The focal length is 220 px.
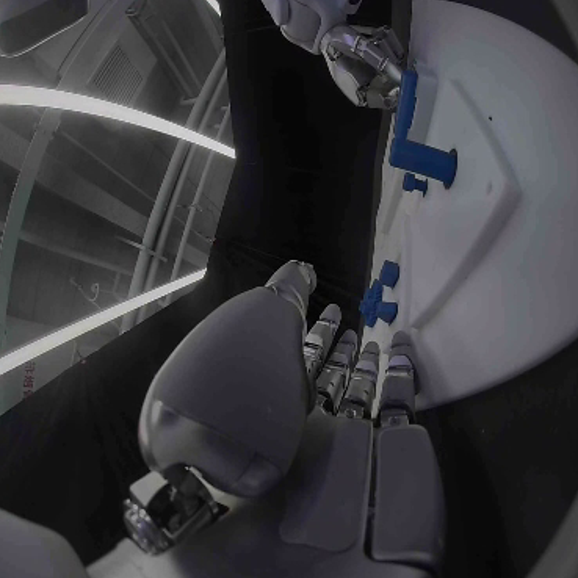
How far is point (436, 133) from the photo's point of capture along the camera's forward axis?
13.4cm

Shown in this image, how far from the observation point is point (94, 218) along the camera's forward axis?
1.723 meters

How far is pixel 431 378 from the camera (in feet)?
0.339

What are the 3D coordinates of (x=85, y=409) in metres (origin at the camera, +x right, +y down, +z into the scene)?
(-0.796, 0.415, 0.555)

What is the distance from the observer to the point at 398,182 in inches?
9.13

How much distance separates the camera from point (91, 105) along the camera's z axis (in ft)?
2.731

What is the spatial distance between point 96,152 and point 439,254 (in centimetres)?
287.1

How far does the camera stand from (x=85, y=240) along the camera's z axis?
168.2 cm

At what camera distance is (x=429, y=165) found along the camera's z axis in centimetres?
9.8

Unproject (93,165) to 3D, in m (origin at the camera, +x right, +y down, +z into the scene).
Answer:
(-2.140, -1.088, 1.541)

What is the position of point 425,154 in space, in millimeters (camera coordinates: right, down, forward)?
(78, -58, 98)

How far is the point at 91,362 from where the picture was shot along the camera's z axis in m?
0.711

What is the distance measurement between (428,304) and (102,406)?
41.07 inches

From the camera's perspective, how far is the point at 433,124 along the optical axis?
14.0 cm
